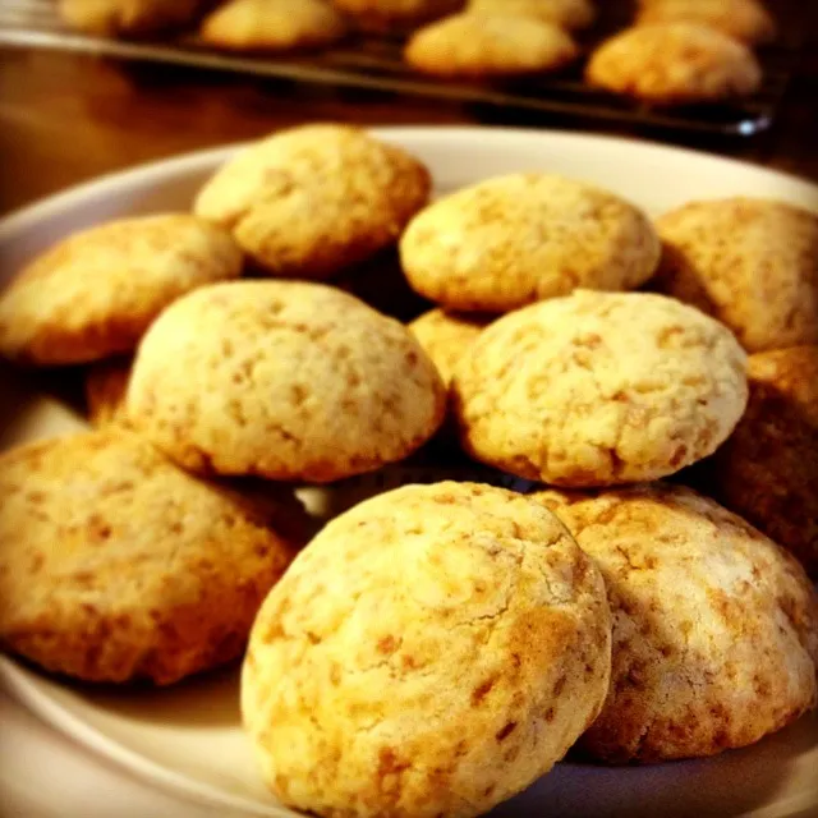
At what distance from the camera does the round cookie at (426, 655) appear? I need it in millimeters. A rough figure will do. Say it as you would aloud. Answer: two hundred sixty millimetres
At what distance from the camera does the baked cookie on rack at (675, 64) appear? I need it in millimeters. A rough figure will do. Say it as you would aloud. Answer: four hundred seventy millimetres
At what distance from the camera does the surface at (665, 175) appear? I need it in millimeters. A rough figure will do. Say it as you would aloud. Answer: four hundred twenty-five millimetres
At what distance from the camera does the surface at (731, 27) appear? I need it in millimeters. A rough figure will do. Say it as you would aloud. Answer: four hundred seventy-seven millimetres
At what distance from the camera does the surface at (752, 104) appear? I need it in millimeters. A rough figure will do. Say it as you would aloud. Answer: four hundred sixty-two millimetres
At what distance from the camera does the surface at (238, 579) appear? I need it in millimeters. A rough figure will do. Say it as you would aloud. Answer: three hundred sixteen millimetres
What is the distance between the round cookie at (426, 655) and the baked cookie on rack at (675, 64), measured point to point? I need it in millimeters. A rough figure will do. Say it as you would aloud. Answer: two hundred sixty-nine millimetres
